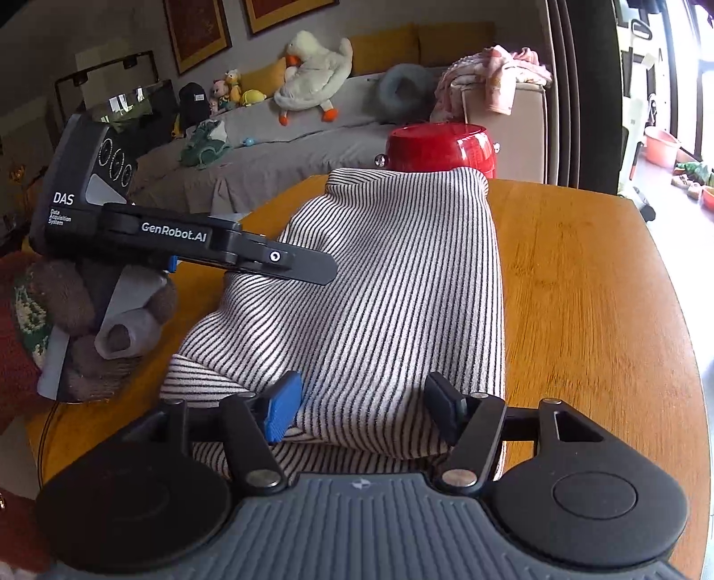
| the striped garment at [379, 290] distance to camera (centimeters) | 21.0 |
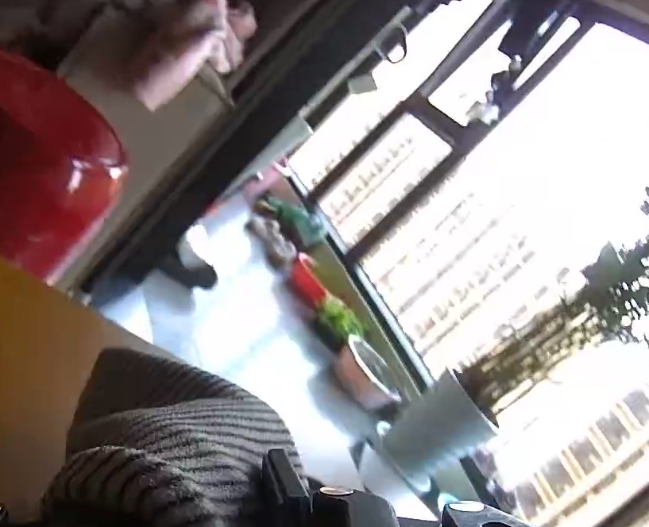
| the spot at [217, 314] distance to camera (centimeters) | 201.3 |
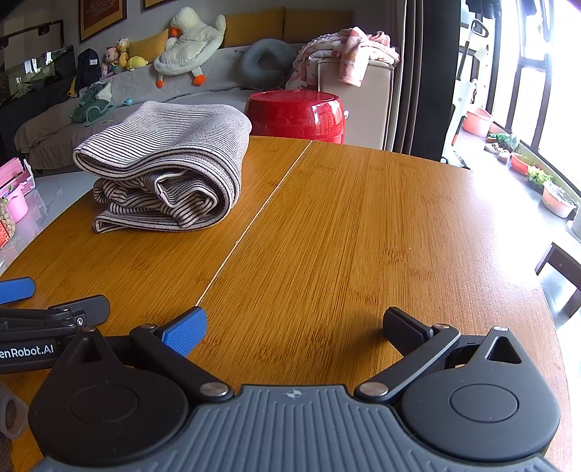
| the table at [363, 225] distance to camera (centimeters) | 23.1 |
